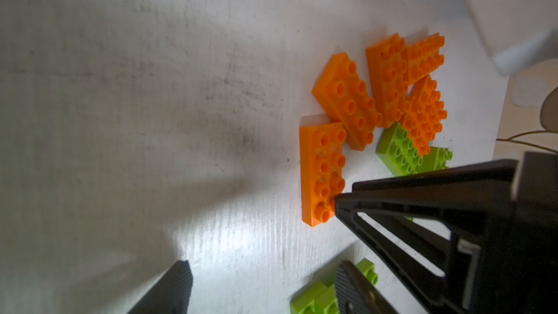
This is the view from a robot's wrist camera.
Prompt: To keep clear of the small green square brick @ column 396, row 151, should the operator jog the gripper to the right or left, as seen in the camera image?
A: left
B: right
Response: A

Prompt: From the point of view of a person staring straight into this camera, is the small green square brick @ column 396, row 151 toward their left or right?
A: right
B: left
Response: B

